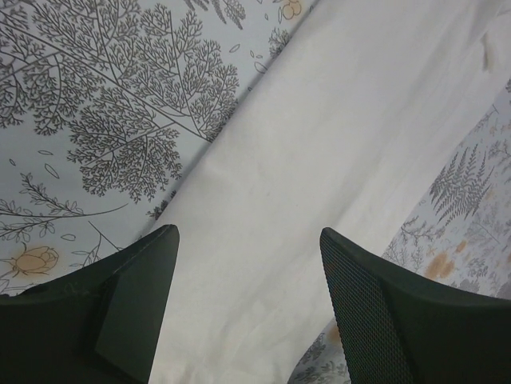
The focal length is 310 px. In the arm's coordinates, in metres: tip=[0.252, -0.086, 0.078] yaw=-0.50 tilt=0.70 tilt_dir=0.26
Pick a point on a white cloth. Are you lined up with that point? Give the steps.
White cloth: pixel (343, 135)
Spot straight below the gripper: (195, 188)
Offset right in the picture ≈ 0.123 m
Offset up in the picture ≈ 0.021 m
Picture right, in the arm's axes = (cos(yaw), sin(yaw)) = (cos(-0.50), sin(-0.50)) = (0.878, -0.479)
Picture up, in the arm's axes = (-sin(yaw), cos(yaw)) = (0.479, 0.878)
Move = offset right × picture right + offset up × picture up = 0.123 × (0.878, -0.479) + 0.021 × (0.479, 0.878) = (0.118, -0.040) m
Target = tip + move = (0.252, -0.086) + (0.118, -0.040) = (0.370, -0.126) m
Length of the move = √(0.118² + (-0.040)²) = 0.125 m
Lined up (within 0.02 m)? 0.125 ≥ 0.02, so no
